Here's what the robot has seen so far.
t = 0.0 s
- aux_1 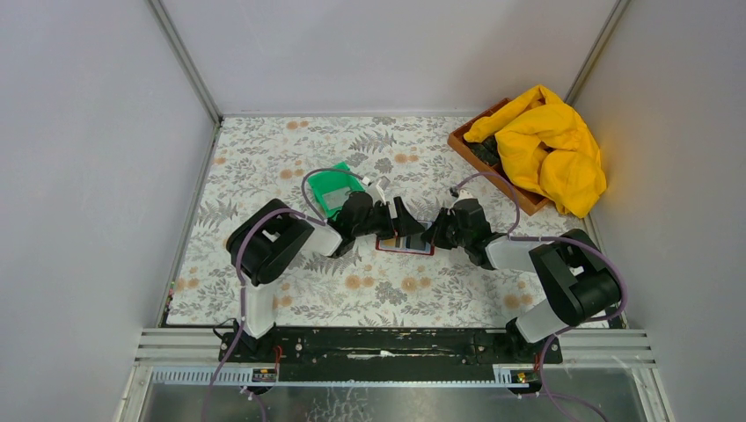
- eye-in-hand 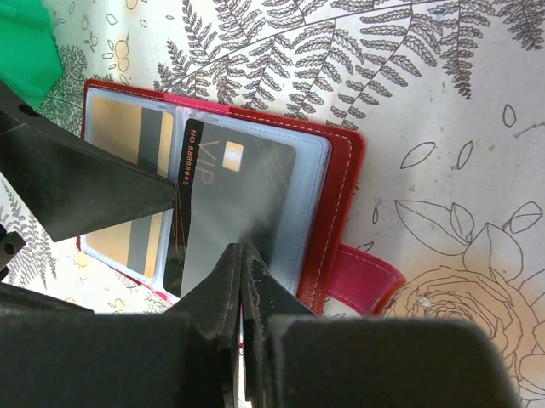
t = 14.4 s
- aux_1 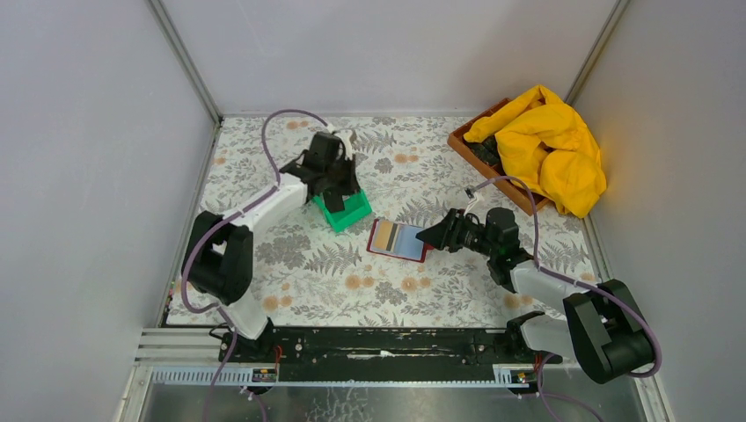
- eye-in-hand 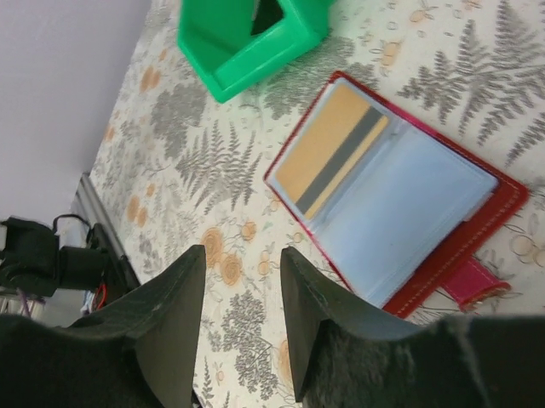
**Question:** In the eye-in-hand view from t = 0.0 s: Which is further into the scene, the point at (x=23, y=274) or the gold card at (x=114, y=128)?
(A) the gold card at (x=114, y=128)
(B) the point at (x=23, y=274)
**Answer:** (B) the point at (x=23, y=274)

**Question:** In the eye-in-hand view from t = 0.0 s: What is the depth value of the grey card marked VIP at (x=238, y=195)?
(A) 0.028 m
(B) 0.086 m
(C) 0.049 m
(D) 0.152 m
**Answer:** (D) 0.152 m

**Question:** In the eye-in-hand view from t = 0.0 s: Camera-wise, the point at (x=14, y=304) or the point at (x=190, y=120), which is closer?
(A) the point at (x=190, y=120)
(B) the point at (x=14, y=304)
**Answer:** (B) the point at (x=14, y=304)

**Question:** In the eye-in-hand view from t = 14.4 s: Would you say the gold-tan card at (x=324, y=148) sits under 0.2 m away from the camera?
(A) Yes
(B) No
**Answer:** (B) No

